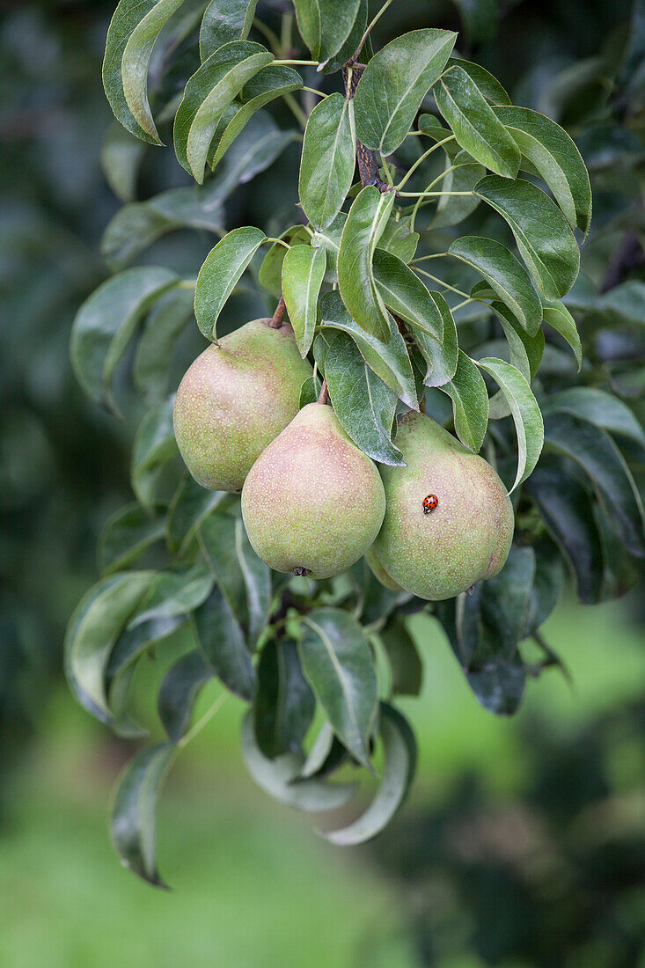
true width of the pear at (444, 521) (m) = 0.05
the pear at (444, 521) z distance from camera (m) = 0.51
longest side of the green leaf at (362, 260) (m) = 0.05
camera depth of the green leaf at (362, 260) (m) = 0.49
the fruit cluster measured length (m) = 0.14
